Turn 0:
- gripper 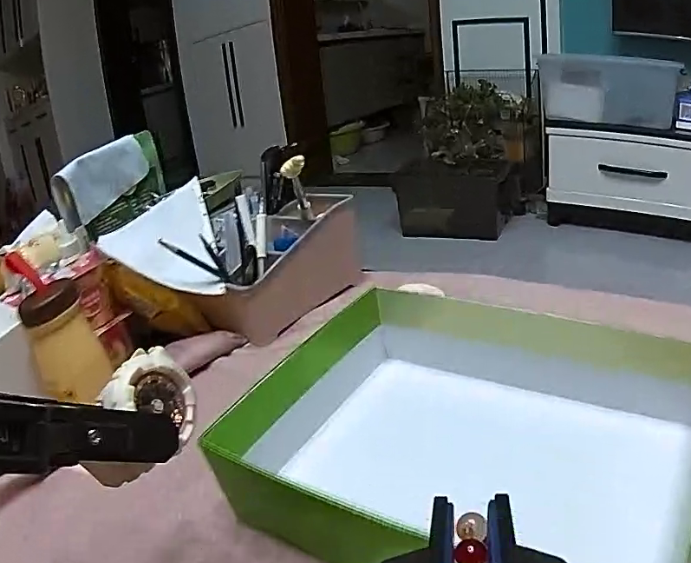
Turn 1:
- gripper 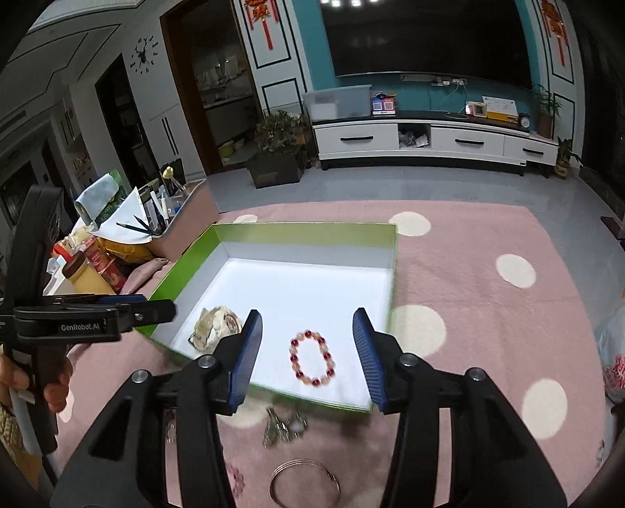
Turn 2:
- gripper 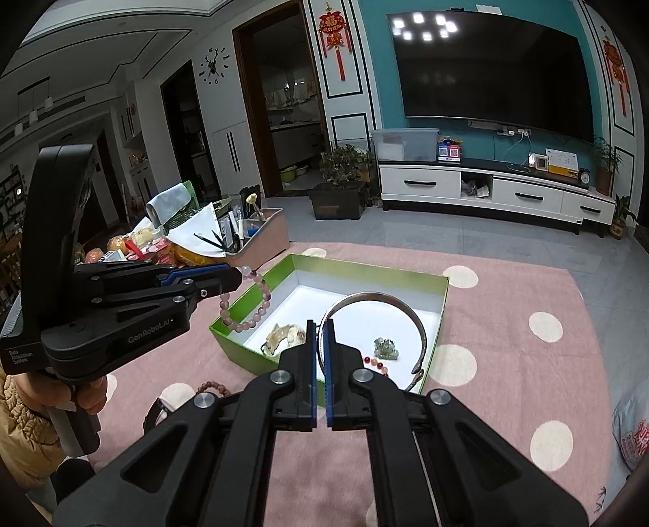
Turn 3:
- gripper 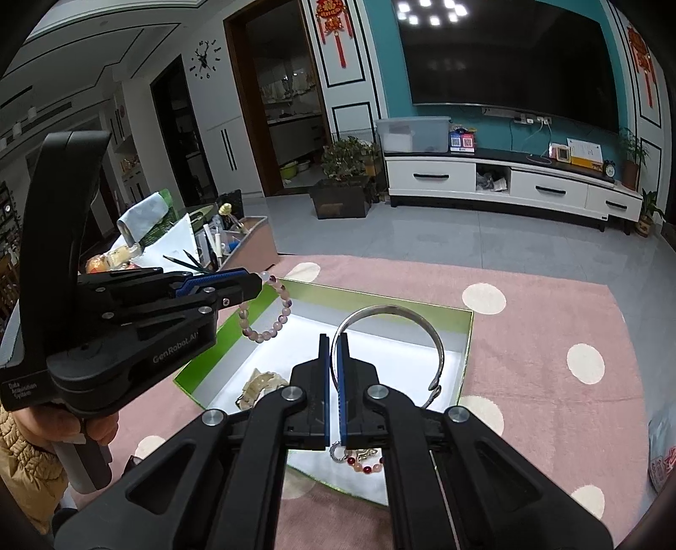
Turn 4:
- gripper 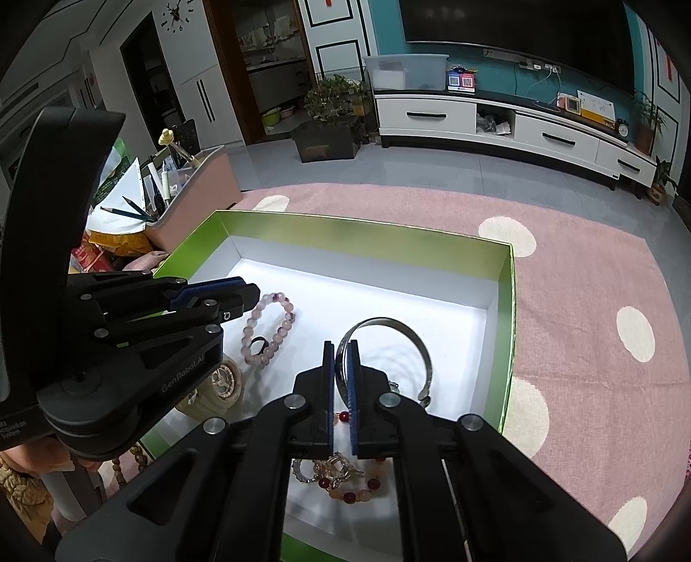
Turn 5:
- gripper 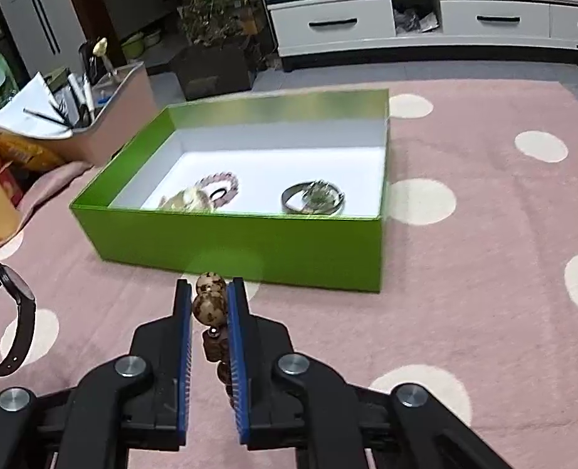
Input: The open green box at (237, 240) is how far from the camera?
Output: Approx. 0.28 m.
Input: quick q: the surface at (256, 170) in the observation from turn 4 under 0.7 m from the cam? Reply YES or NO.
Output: NO.
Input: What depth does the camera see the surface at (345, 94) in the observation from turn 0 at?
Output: Approx. 3.28 m.
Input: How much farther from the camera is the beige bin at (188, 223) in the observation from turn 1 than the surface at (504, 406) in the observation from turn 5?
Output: 0.26 m.
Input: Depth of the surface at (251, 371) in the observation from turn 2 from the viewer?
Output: Approx. 0.32 m.
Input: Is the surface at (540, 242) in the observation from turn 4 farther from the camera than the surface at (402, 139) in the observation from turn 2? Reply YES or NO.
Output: NO.
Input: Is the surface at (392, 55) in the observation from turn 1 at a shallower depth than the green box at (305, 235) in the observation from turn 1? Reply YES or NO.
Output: NO.
